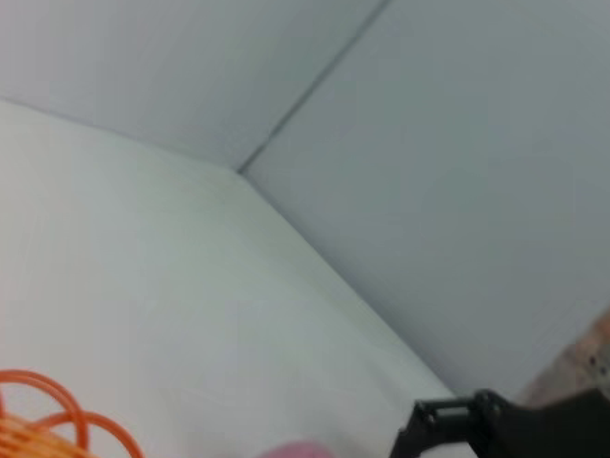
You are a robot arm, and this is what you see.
How far off is point (228,358) from point (140,329), in centimeters? Digits only.
Answer:
7
Estimate the distance between the camera and point (547,442). Answer in centimeters. Digits only.
Answer:
43
please estimate depth for point (187,455)
Answer in centimeters. Digits only.
Answer:
39
If I'm looking through this camera, how far away is point (23,129), in centimeters? Digits only.
Answer:
56
Is the distance from the camera to point (329,364) smaller than the distance from the camera to point (140,329)? Write 1 for yes and 0 for no.
Answer:
0
